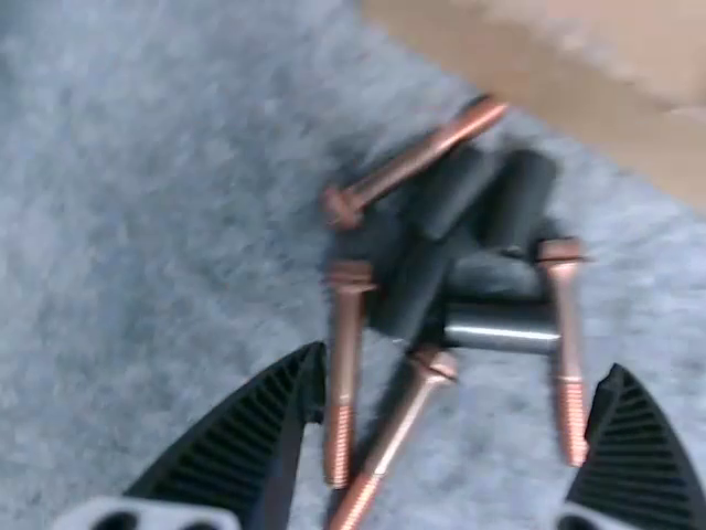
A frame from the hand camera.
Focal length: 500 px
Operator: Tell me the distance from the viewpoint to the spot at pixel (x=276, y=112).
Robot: 0.183 meters
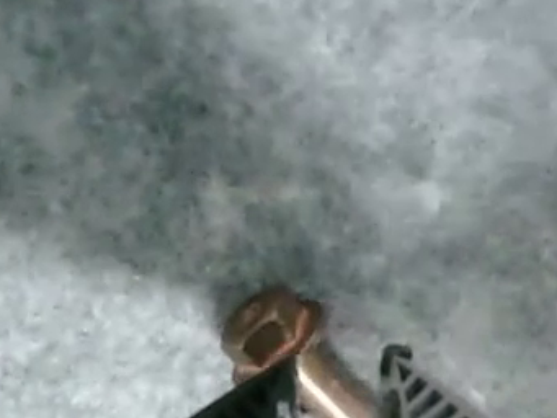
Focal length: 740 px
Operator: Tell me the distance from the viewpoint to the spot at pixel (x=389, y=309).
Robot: 0.135 meters
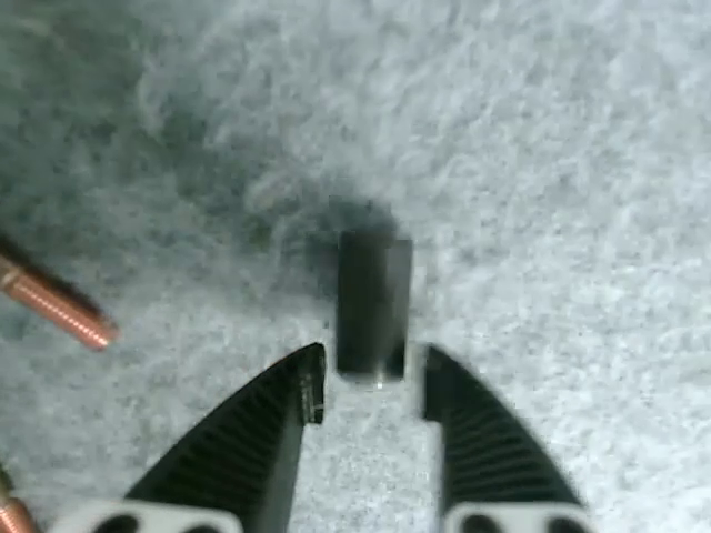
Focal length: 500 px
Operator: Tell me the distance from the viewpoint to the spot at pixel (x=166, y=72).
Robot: 0.117 meters
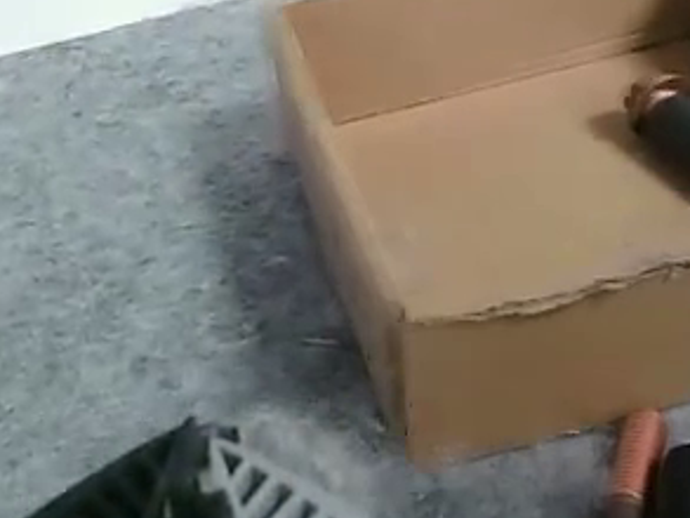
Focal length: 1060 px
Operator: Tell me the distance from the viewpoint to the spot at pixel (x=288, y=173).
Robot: 0.350 meters
